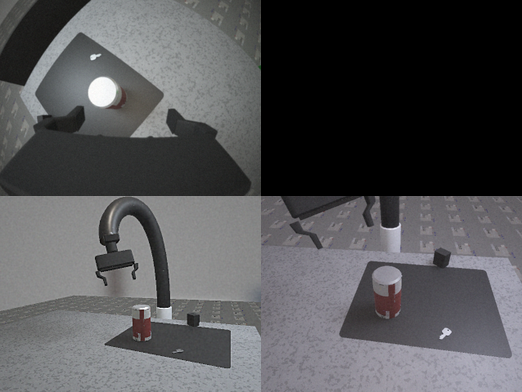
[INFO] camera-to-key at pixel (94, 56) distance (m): 0.38
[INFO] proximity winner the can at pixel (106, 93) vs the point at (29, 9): can at pixel (106, 93)
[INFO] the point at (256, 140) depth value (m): 0.28
